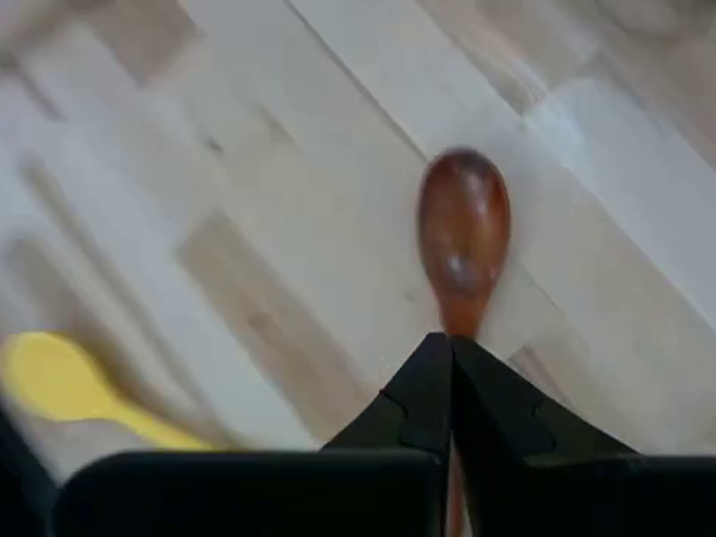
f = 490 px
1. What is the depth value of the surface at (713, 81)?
Roughly 19.2 centimetres
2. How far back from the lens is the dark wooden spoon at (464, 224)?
Roughly 19.5 centimetres
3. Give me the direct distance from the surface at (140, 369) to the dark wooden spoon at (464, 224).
Roughly 19.4 centimetres
